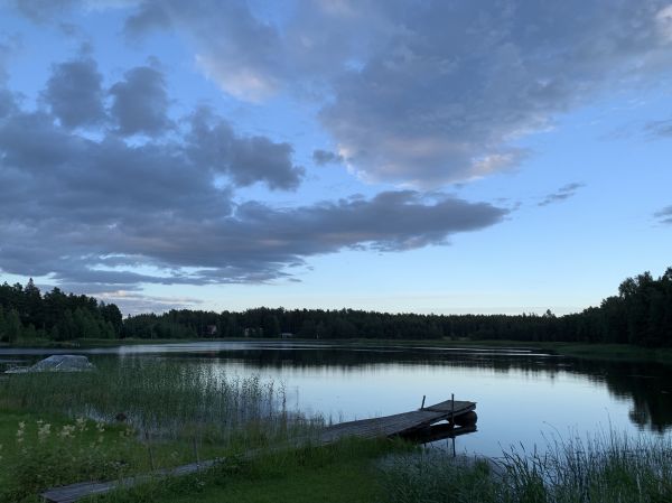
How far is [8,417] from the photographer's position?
23.0 meters

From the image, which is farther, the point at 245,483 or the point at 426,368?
the point at 426,368

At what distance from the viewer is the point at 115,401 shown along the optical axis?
90.0ft

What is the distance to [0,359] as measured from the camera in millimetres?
60688

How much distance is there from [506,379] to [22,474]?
45.3 m

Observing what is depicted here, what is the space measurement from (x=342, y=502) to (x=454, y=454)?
10.7m

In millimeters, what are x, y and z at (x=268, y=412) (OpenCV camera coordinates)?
(-3255, 7747, 26766)

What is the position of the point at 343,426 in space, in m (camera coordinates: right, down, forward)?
(0.28, 6.78, 21.61)

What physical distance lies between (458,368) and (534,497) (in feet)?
184

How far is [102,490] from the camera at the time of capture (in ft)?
34.2

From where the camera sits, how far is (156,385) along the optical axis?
1127 inches

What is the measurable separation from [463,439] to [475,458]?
22.0ft

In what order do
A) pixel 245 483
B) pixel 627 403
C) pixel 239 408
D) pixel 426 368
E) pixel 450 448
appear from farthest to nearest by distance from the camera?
pixel 426 368, pixel 627 403, pixel 239 408, pixel 450 448, pixel 245 483

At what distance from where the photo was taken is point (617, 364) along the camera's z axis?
216ft

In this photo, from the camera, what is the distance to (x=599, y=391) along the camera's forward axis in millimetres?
39344

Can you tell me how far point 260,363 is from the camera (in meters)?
62.8

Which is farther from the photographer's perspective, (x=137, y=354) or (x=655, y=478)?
(x=137, y=354)

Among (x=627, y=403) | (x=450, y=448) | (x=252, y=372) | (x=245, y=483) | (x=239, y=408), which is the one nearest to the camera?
(x=245, y=483)

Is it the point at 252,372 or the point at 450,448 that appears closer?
the point at 450,448

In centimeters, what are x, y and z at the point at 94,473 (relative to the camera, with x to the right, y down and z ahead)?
(-517, 475, 1194)

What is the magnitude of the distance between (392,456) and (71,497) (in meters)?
9.32

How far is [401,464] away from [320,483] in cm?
207

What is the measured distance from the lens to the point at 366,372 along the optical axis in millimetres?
54250
